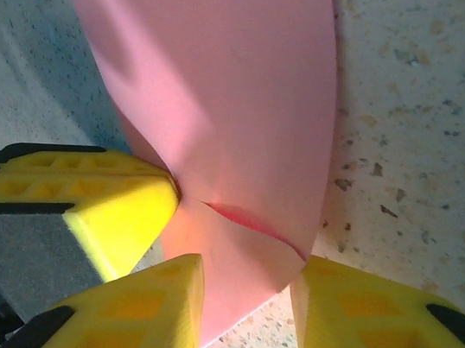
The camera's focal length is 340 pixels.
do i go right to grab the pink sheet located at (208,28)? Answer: Nope
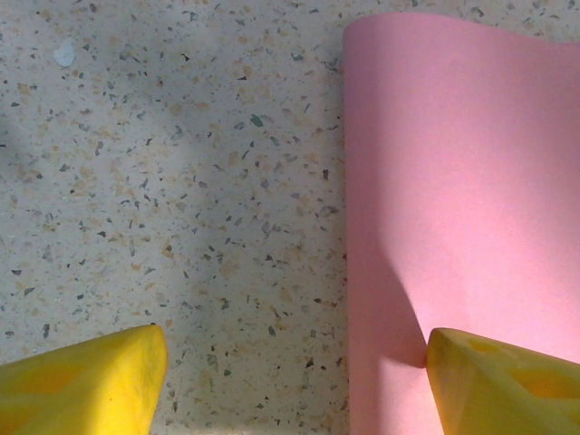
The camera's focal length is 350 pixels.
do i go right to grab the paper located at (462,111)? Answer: Yep
